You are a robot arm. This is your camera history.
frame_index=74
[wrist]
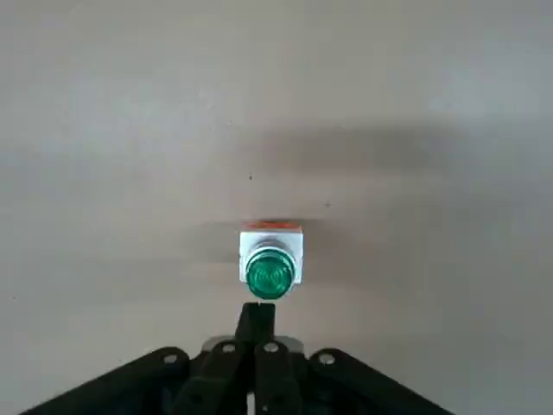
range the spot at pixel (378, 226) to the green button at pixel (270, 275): 10.0 centimetres
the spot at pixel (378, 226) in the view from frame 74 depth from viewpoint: 24.2 centimetres
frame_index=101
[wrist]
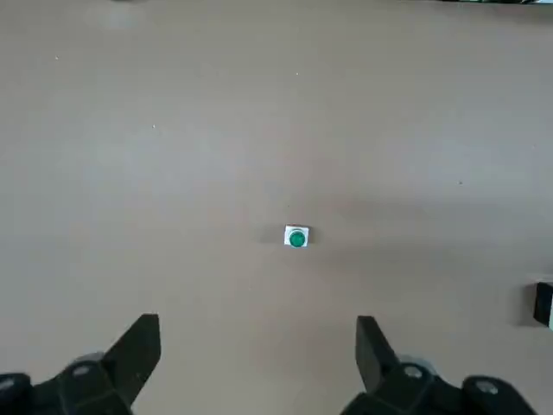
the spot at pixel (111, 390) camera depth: 8.3 centimetres
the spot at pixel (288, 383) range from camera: 61.2 centimetres
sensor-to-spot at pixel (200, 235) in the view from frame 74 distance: 24.4 centimetres
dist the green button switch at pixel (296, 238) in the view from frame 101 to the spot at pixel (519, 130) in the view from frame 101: 42.5 centimetres
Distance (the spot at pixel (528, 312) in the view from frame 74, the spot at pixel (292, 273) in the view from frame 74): 20.2 centimetres
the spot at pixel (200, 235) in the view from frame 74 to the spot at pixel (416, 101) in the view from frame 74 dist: 17.6 centimetres
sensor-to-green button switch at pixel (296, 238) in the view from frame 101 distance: 52.7 centimetres
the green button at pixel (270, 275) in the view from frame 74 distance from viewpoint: 18.2 centimetres
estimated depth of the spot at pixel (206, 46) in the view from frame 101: 56.1 centimetres
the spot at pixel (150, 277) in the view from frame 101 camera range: 59.8 centimetres
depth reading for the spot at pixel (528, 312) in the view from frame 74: 25.7 centimetres
